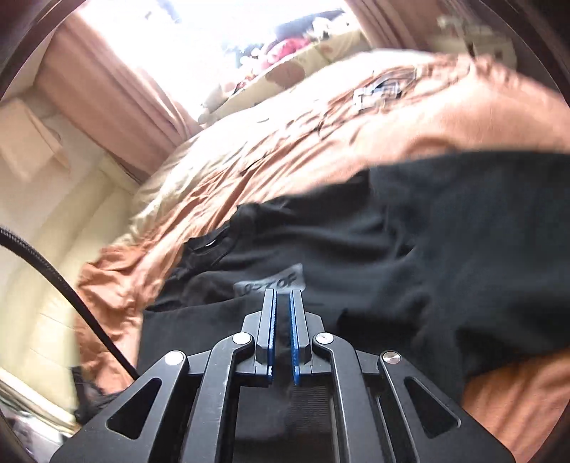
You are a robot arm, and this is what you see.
Tell me whether the spot at (126,206) is closer to the camera than the spot at (140,354).
Nope.
Could you work out the distance between the spot at (311,383) and the spot at (151,317)? Tell me briefly.
Approximately 53.3 centimetres.
Let me know the depth of the spot at (190,120). Tell me briefly.
Approximately 114.3 centimetres.
Tell me: the spot at (311,383) or the spot at (141,171), which is nearer the camera? Answer in a sentence.
The spot at (311,383) is closer.
What's the distance from my viewpoint to the spot at (151,317)? Answer in a sentence.
I'd estimate 46.5 centimetres.
